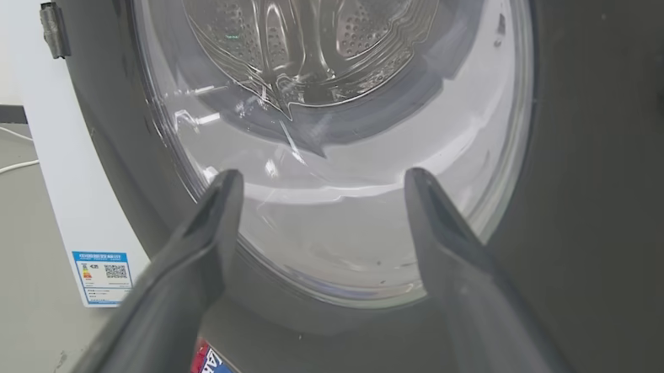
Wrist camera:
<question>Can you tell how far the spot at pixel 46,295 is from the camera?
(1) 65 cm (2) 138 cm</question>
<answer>(1)</answer>
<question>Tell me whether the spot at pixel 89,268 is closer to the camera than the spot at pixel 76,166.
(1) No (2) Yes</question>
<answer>(1)</answer>
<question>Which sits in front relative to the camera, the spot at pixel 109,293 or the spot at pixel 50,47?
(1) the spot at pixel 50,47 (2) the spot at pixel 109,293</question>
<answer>(1)</answer>
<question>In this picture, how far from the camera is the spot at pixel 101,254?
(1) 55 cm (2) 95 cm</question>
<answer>(1)</answer>
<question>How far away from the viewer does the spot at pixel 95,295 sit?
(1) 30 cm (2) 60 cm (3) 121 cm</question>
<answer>(2)</answer>
